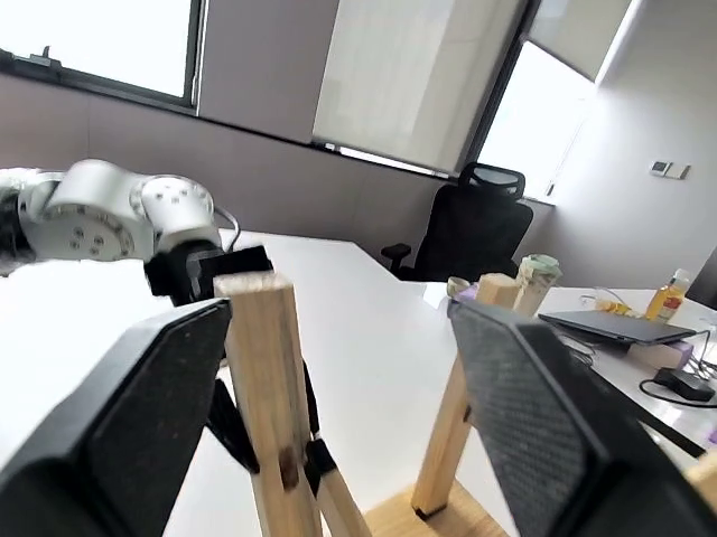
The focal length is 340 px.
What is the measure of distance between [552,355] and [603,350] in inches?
30.04

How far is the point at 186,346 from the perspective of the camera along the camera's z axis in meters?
0.08

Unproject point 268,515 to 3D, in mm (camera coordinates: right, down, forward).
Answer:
(-48, 129, 193)

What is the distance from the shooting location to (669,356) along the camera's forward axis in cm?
70.2

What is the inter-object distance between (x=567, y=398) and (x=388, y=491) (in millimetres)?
311

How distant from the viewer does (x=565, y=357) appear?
6.6 centimetres

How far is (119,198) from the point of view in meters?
0.25

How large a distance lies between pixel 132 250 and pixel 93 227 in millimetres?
28

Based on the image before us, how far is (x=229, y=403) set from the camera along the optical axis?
0.20 meters

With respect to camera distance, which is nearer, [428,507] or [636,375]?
[428,507]

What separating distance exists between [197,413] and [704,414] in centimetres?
77.2

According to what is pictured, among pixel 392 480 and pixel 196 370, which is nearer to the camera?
pixel 196 370

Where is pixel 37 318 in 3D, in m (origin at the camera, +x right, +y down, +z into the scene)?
(-0.391, 0.038, 0.420)

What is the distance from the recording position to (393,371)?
480 millimetres

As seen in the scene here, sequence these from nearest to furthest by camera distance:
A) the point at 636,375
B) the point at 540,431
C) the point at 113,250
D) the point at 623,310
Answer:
the point at 540,431, the point at 113,250, the point at 636,375, the point at 623,310

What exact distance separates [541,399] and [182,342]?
74mm

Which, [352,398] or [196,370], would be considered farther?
[352,398]

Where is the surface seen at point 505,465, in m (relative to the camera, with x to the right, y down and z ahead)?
(0.033, 0.038, 0.073)

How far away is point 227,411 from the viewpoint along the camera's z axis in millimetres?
190

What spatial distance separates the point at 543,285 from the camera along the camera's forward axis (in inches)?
30.69

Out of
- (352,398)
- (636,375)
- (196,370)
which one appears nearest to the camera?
(196,370)

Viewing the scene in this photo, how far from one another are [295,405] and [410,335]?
421 mm

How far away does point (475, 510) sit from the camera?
1.029 feet
